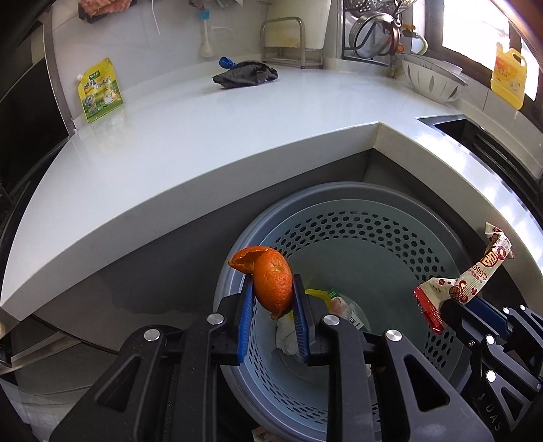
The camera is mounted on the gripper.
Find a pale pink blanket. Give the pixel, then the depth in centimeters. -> There isn't a pale pink blanket in this view.
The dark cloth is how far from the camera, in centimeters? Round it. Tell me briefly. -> That's 29 cm.
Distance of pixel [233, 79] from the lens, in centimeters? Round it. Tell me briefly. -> Its depth is about 28 cm.
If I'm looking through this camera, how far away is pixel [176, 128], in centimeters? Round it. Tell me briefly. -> Estimated at 19 cm.
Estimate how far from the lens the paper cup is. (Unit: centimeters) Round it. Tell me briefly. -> I don't see any paper cup in this image.
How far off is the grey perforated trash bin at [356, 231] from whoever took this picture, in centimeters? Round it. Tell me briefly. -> Approximately 27 cm.
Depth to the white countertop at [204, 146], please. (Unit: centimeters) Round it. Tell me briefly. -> 16 cm or so.
